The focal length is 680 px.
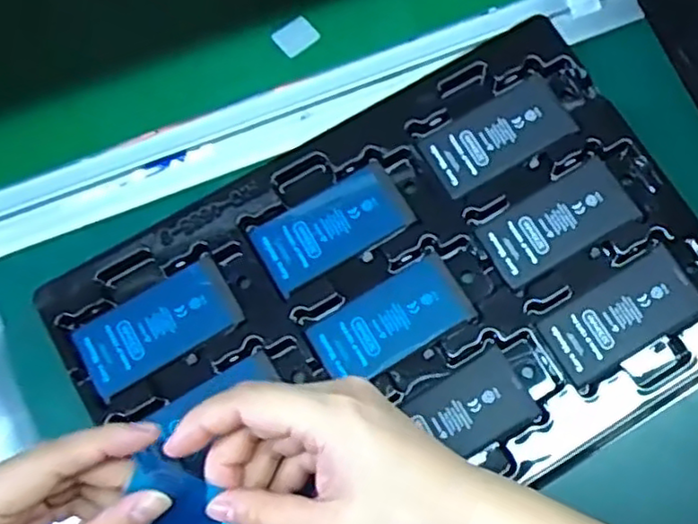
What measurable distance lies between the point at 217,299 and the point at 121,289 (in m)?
0.05

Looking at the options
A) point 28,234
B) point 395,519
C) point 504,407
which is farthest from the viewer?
point 28,234

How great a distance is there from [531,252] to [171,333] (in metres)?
0.20

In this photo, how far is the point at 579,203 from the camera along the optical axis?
373mm

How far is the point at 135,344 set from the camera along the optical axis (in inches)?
15.00

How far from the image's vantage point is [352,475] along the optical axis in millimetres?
263

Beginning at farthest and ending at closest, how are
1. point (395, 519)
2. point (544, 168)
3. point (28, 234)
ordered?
point (28, 234) → point (544, 168) → point (395, 519)

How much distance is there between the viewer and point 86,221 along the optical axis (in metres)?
0.43

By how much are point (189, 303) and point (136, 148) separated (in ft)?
0.36

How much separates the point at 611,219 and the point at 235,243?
0.21 meters

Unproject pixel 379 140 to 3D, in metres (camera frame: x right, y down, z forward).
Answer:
(0.019, -0.068, 0.394)

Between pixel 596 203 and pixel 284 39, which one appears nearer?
pixel 596 203

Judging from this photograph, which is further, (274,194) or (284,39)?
(284,39)

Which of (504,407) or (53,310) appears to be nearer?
(504,407)

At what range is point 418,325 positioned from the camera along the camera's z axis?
0.36 m

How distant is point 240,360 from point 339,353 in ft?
0.17

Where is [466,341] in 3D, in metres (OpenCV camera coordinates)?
(0.063, 0.043, 0.356)

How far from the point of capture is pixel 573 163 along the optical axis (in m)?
0.38

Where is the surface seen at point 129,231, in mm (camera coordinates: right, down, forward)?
(-120, -15, 404)

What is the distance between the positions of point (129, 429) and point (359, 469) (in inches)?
3.91

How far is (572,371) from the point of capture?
1.132 feet

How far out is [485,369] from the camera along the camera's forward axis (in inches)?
13.90

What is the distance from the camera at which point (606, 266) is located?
1.185ft
